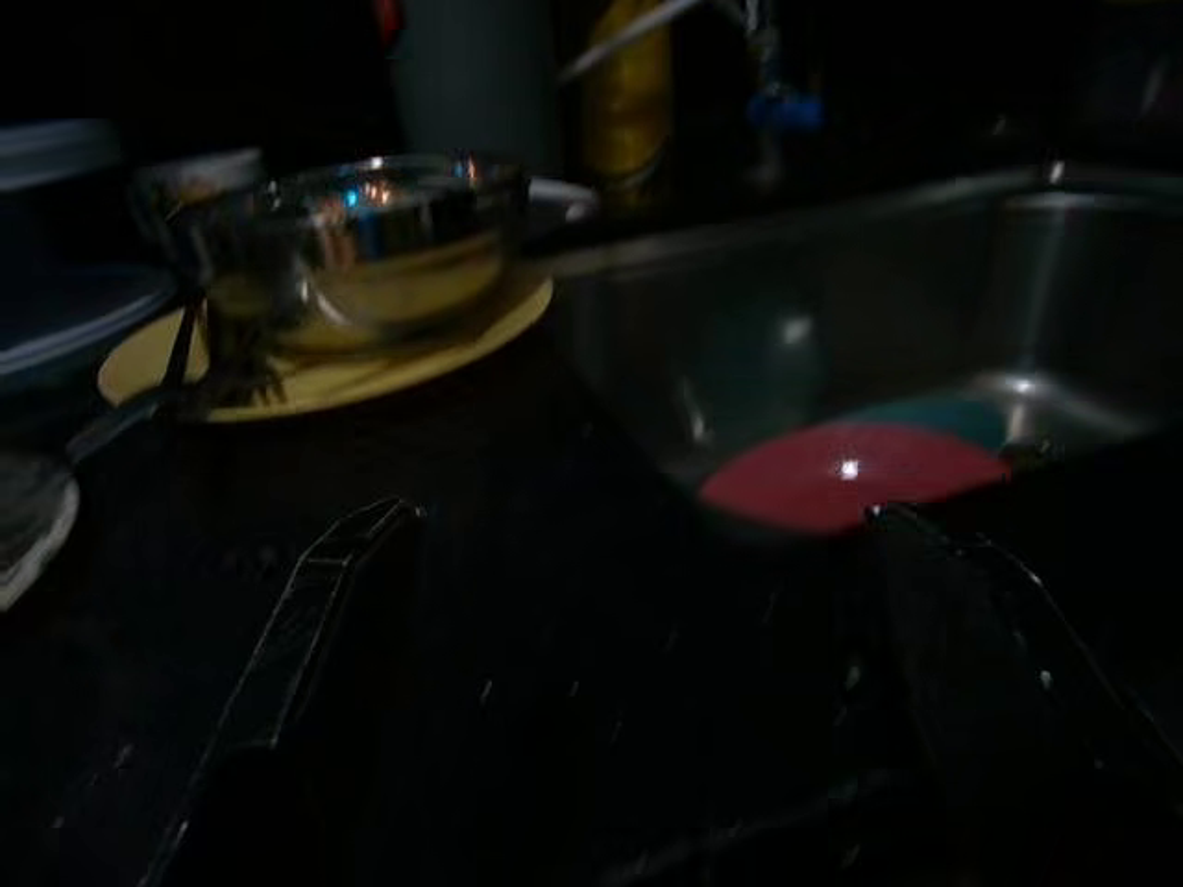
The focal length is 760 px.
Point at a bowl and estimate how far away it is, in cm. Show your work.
Location: (366, 285)
Opposite edges: (208, 289), (523, 223)
Span in the image = √((523 - 208)² + (289 - 223)²) = 322 px
True span ≈ 14.2 cm
Depth = focal length · true span / span in the image = 760 · 14.2 / 322 = 33.5 cm
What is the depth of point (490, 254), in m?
0.345
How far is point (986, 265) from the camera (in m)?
0.630
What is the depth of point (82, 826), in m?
0.145
